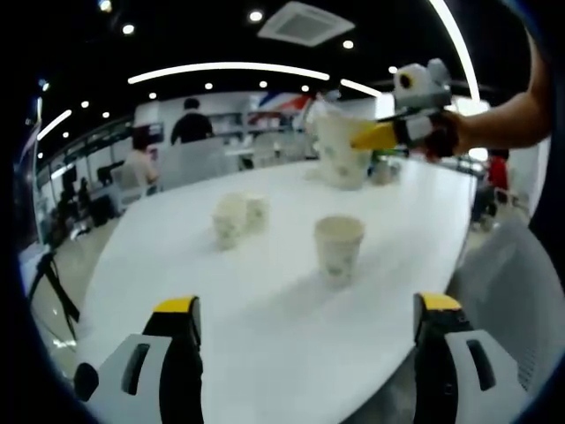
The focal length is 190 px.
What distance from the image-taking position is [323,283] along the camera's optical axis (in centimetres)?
28.4

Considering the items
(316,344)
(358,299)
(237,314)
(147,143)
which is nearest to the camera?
(316,344)

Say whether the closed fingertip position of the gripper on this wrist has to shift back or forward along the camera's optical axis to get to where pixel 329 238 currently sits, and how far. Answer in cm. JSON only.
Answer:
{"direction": "forward", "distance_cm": 10.7}

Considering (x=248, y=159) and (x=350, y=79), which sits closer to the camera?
(x=248, y=159)

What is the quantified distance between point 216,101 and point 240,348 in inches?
218.64

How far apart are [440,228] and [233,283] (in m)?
0.52

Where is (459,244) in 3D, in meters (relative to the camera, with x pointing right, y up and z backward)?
(0.389, -0.067, -0.337)

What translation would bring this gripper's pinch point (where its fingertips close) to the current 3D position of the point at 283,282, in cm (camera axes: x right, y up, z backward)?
(-2.5, -5.4, -16.5)

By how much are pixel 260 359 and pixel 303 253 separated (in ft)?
0.72

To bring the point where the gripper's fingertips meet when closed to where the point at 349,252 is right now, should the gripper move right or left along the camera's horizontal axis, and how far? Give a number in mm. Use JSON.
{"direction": "right", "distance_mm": 67}

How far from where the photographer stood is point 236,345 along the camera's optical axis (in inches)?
7.15

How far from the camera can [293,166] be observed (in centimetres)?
125.6

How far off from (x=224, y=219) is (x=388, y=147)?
1.003 ft

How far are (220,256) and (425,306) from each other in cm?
36.3

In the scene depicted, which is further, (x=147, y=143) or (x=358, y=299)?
(x=147, y=143)

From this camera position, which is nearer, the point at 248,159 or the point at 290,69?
the point at 248,159

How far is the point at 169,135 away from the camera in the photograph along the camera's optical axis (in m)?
3.59

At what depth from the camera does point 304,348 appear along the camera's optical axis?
0.18 meters

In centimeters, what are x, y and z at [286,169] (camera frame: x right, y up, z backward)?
(-9.4, 30.8, -118.7)

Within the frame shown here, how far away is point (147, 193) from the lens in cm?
159.0

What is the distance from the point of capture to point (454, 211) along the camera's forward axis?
50.5cm

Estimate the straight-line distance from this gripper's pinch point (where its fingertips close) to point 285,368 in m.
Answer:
0.12

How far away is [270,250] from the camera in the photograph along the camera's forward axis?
0.37 m

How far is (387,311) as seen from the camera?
8.65 inches

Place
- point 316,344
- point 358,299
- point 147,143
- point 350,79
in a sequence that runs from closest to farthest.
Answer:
point 316,344
point 358,299
point 147,143
point 350,79

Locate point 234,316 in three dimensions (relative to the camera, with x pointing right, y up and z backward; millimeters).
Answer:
(-93, -139, -224)

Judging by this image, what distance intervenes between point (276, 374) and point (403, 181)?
3.222 ft
